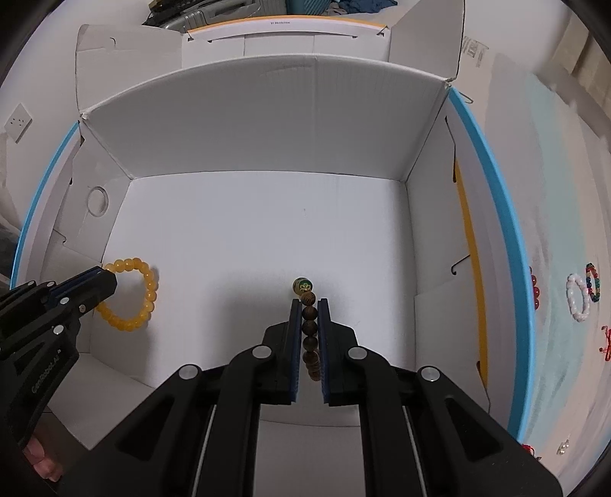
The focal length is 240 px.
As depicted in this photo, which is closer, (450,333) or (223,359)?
(450,333)

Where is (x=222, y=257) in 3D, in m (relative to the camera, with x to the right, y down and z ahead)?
(-0.075, 0.007, 0.188)

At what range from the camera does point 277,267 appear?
185 mm

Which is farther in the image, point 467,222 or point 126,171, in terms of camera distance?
point 126,171

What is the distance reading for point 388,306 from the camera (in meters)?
0.173

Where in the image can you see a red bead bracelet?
(535,292)

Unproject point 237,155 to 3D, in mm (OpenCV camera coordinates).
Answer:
(-70, -87, 200)

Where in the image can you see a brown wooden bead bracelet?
(310,337)

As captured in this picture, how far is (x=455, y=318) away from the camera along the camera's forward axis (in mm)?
112

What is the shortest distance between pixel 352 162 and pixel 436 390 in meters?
0.190

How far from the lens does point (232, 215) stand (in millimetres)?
202

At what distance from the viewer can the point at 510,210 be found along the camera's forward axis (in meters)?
0.074

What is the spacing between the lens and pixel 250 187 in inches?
8.38

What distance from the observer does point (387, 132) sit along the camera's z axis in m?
0.163

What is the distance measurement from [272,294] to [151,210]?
165mm

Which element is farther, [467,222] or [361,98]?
[361,98]

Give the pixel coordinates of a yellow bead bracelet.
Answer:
(131,298)

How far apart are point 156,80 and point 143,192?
0.470 feet

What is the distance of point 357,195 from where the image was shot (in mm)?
208

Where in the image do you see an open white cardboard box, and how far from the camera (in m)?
[267,126], 0.169 m

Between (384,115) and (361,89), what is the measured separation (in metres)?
0.028
